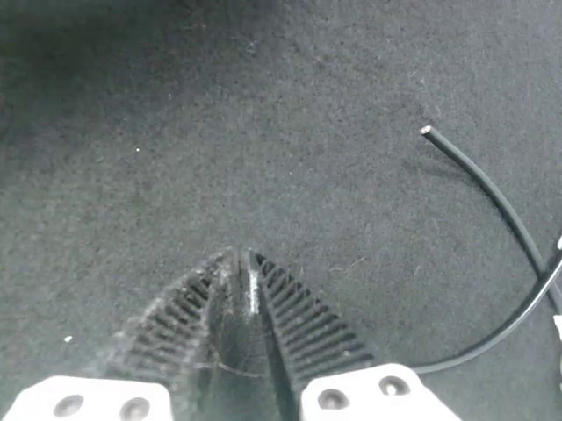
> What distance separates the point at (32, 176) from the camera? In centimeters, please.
13.5
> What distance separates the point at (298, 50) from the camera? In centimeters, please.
17.4
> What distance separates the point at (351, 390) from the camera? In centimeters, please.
7.6
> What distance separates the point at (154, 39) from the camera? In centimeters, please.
15.4
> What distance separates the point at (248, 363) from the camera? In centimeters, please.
14.5
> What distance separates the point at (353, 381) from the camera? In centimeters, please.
7.9
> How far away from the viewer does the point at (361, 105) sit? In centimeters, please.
18.2
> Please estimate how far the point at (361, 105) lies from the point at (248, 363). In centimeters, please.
12.0
